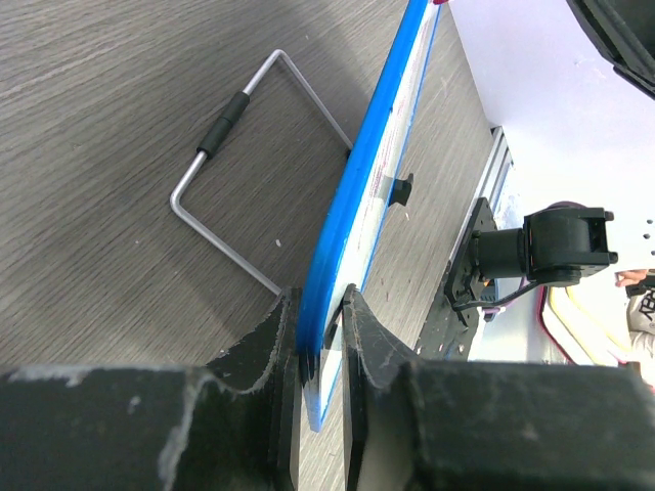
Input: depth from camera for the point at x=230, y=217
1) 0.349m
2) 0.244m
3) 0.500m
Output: 2)
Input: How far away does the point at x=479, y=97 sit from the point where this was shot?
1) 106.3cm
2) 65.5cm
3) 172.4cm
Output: 2)
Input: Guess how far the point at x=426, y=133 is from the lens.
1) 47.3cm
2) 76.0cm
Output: 1)
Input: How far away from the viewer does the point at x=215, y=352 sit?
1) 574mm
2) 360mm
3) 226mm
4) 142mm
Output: 3)
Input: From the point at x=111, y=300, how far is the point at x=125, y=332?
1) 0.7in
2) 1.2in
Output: 1)
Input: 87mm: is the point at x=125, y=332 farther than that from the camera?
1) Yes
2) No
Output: 1)
